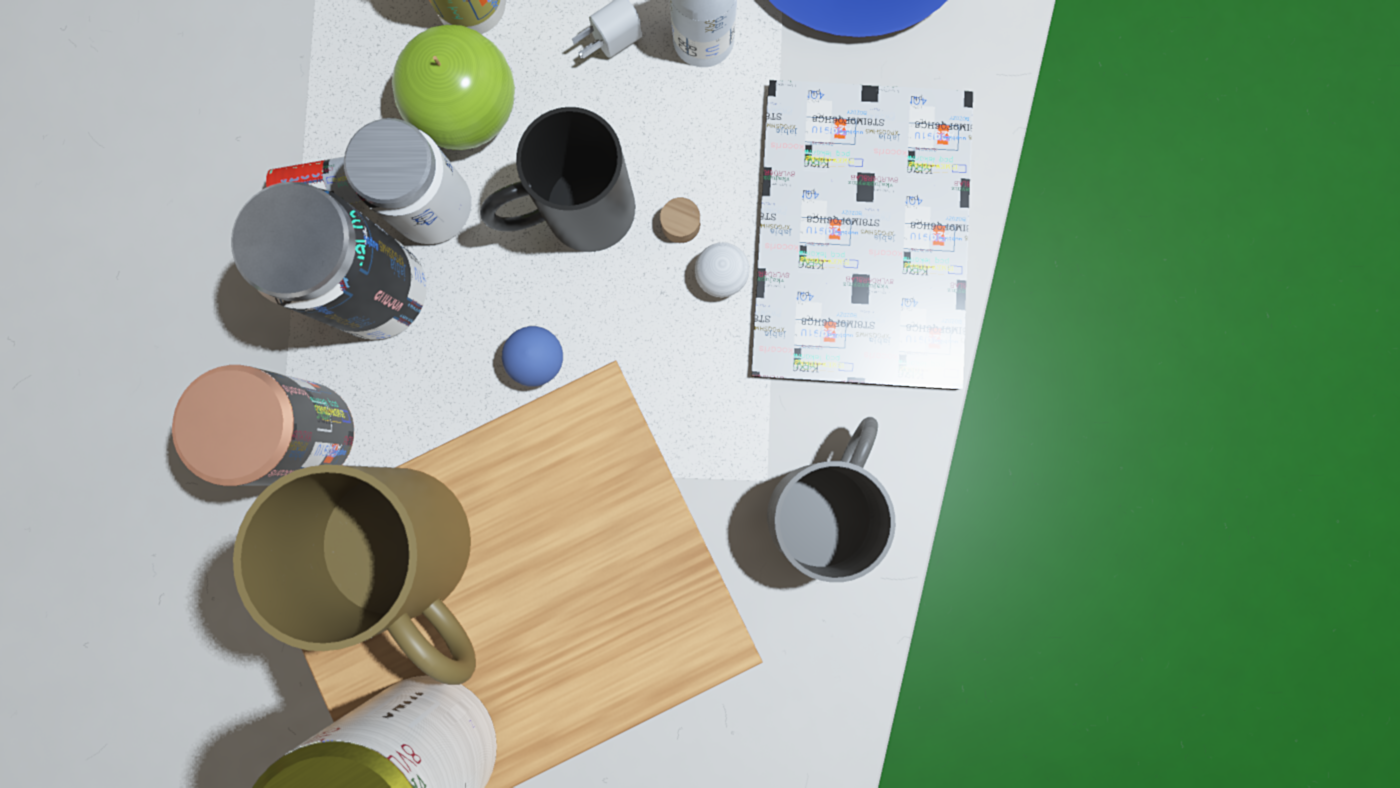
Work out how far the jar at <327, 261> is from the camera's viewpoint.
21.4 in
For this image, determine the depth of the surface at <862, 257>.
26.9 in
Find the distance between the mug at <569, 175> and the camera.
27.5 in
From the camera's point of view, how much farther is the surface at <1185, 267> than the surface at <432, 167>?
34.7 in
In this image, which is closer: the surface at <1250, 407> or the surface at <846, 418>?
The surface at <846, 418>
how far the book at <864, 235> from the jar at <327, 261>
14.2 in
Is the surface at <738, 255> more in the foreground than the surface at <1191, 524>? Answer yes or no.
Yes
